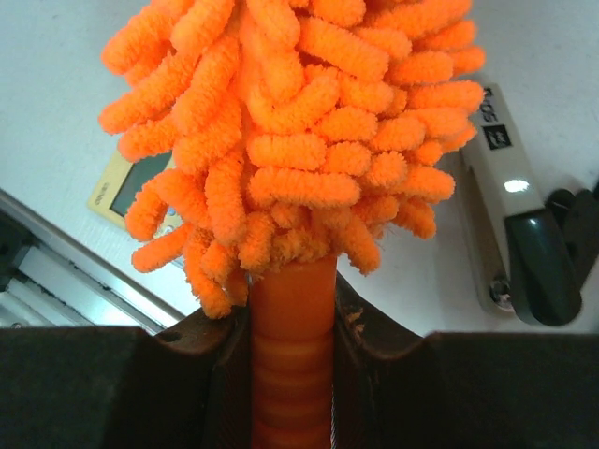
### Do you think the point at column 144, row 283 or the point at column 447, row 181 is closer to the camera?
point at column 447, row 181

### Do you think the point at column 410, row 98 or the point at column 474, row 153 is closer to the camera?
point at column 410, row 98

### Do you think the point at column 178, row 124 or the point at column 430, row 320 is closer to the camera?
point at column 178, row 124

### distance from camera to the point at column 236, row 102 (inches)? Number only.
3.2

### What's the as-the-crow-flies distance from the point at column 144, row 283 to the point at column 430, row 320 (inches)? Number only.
8.3

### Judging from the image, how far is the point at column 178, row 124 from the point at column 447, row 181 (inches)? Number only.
2.5

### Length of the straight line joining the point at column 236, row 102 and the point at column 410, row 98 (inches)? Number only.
1.6

